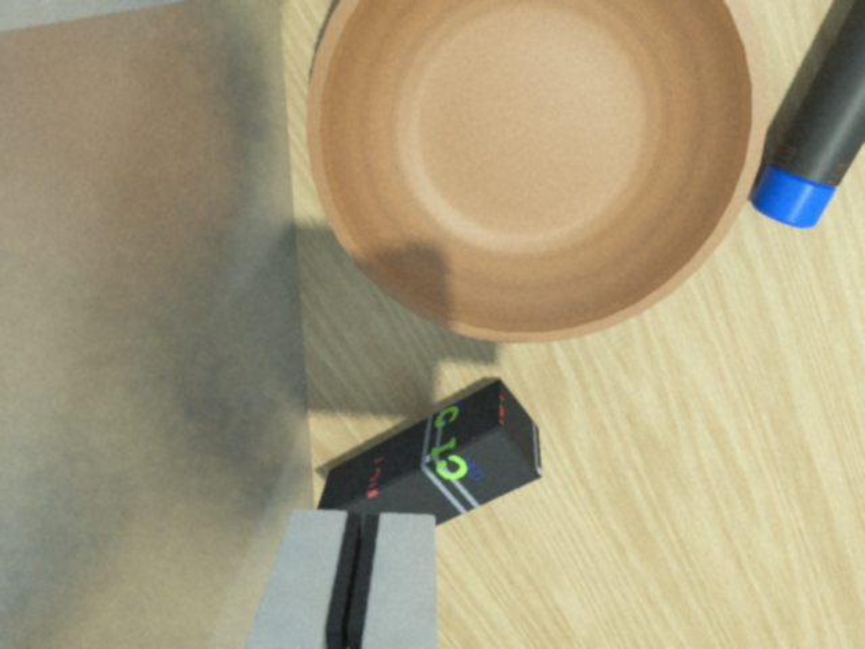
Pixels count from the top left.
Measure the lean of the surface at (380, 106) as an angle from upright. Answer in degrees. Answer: about 57 degrees
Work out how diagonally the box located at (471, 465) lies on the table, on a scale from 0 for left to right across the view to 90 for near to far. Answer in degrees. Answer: about 36 degrees
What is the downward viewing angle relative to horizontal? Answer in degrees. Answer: about 60 degrees
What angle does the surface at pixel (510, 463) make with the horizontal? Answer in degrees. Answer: about 0 degrees
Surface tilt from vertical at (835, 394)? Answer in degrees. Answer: about 90 degrees
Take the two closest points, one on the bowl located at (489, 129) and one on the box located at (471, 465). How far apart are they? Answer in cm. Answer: about 2.3cm
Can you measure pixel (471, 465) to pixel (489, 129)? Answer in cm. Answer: about 8.7cm
